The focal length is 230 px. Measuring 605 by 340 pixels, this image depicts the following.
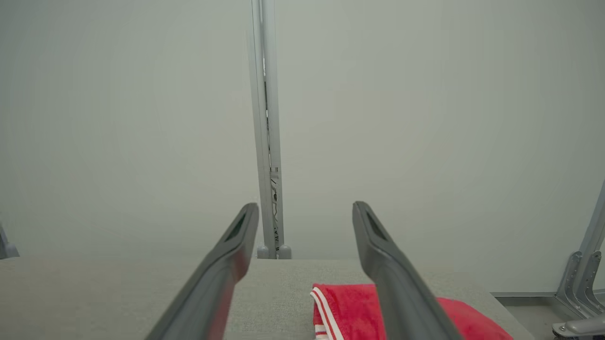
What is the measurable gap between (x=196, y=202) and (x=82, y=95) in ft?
1.467

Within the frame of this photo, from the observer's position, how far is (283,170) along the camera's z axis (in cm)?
69.9

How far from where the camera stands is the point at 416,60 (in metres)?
0.580

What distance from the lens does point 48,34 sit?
0.599 metres

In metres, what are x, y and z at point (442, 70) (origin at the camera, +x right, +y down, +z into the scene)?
(0.354, -0.248, 0.576)

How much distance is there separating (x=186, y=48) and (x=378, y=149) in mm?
590

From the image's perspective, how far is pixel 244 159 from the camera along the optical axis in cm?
69.1

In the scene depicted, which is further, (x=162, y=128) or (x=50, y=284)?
(x=162, y=128)

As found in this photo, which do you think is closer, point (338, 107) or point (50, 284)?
point (50, 284)

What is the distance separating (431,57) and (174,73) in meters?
0.678

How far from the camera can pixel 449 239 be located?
69.2 cm

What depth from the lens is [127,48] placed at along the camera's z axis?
61.5 cm

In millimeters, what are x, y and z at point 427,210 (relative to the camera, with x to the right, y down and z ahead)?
(368, 123, 679)

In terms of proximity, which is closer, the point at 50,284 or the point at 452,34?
the point at 50,284

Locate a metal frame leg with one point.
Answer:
(583, 284)

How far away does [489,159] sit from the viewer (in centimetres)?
61.6

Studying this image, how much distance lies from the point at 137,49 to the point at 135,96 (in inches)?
4.88

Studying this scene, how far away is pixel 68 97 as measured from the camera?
25.46 inches
